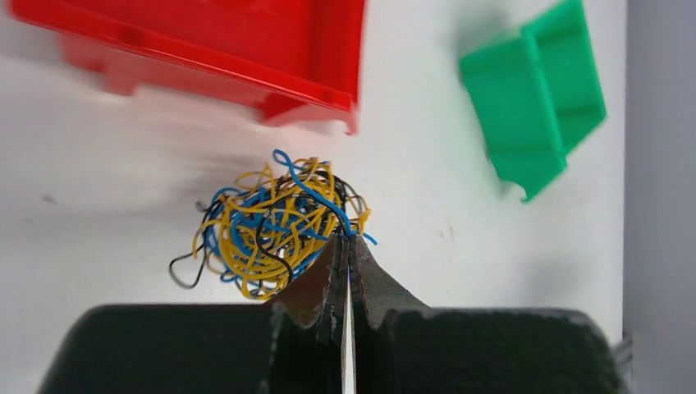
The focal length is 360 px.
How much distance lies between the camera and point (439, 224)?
354mm

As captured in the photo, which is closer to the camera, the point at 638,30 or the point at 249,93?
the point at 249,93

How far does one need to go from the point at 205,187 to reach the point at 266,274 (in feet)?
0.263

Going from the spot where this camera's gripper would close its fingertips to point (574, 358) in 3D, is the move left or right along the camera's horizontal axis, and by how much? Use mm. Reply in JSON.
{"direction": "right", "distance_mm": 21}

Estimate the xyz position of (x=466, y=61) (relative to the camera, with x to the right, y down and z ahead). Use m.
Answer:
(0.114, -0.140, 0.356)

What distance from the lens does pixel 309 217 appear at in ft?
0.601

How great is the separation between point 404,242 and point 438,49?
19.2cm

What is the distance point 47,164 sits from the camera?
180mm

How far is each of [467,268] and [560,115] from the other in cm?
21.8

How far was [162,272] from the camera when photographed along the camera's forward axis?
8.34 inches

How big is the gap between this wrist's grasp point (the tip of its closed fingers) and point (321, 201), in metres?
0.041

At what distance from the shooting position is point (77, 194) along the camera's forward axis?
18.8 centimetres

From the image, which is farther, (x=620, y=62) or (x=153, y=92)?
(x=620, y=62)

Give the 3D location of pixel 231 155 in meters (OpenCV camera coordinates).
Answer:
(-0.080, -0.030, 0.235)

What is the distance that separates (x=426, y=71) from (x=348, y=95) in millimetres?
176

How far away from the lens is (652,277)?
64.9cm

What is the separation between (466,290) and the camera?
1.252 feet

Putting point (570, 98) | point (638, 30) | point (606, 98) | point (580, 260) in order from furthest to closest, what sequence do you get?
point (638, 30)
point (606, 98)
point (580, 260)
point (570, 98)

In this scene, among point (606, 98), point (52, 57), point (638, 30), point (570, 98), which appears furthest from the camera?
point (638, 30)

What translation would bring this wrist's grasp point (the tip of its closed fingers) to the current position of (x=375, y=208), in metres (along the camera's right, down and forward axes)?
(0.021, -0.013, 0.157)

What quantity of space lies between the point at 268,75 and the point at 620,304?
0.763 meters

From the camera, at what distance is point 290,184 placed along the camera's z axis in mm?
192

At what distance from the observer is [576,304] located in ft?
1.778

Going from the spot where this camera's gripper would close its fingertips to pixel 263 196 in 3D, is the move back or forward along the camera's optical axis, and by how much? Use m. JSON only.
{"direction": "forward", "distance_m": 0.038}

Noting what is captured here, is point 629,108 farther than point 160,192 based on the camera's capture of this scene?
Yes

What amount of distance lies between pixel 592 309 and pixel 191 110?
653 mm

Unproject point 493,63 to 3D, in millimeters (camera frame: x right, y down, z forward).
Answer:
(132, -129, 332)
